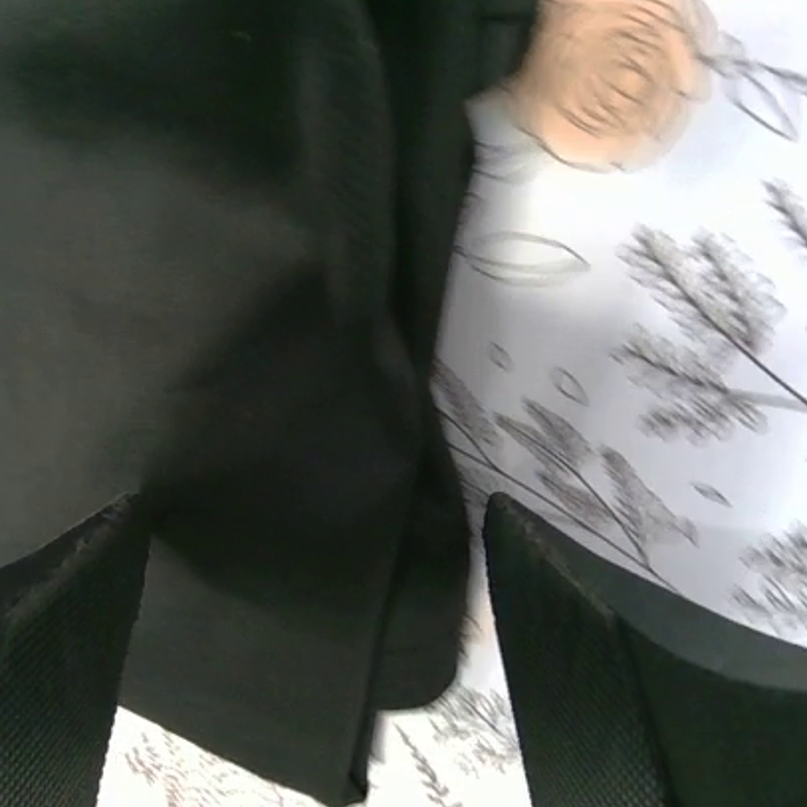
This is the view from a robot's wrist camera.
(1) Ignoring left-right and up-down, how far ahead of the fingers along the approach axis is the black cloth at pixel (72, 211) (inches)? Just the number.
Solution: 2.1
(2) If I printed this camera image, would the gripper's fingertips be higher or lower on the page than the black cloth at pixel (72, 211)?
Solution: lower
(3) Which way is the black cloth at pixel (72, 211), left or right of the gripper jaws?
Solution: left
